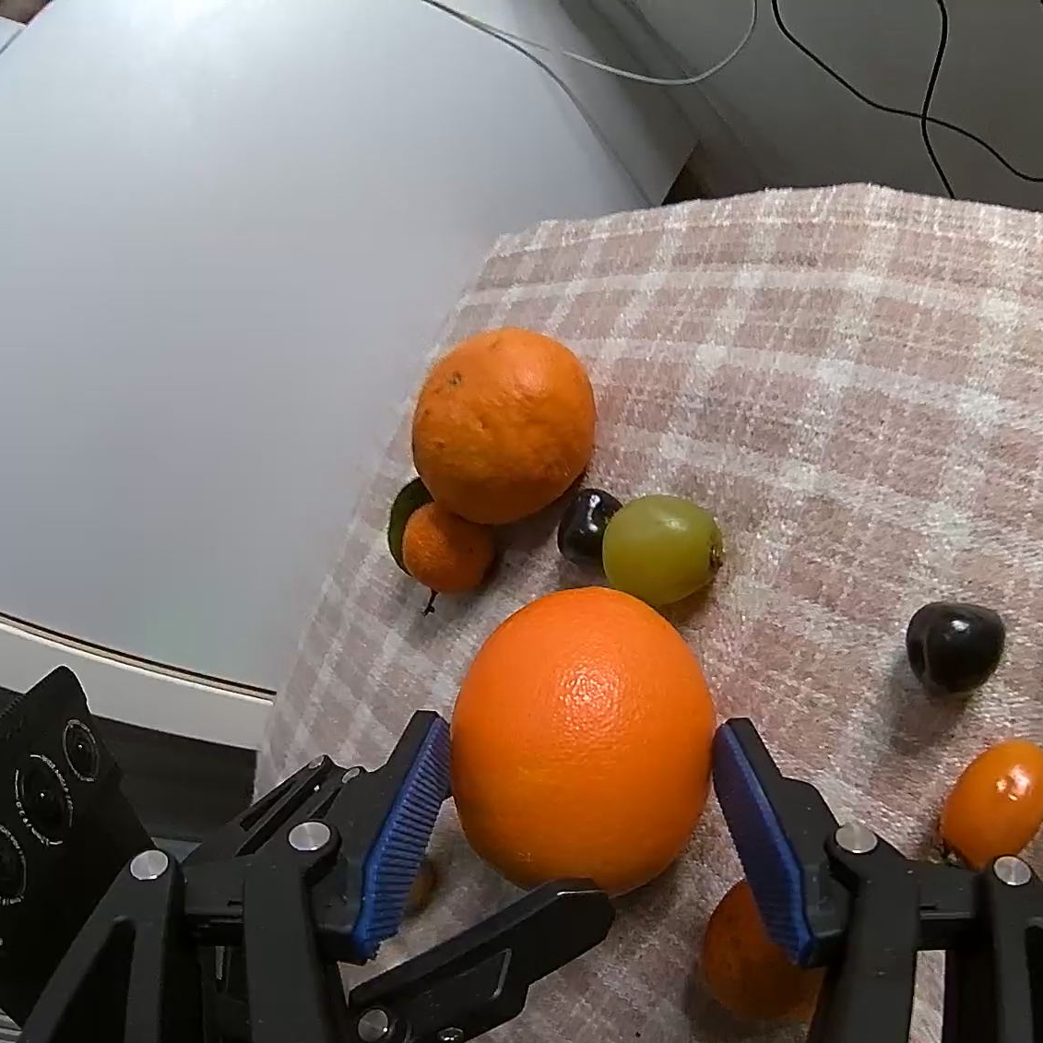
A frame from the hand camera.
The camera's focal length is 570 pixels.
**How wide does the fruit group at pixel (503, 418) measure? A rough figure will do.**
approximately 7cm

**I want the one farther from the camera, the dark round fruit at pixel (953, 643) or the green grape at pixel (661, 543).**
the green grape

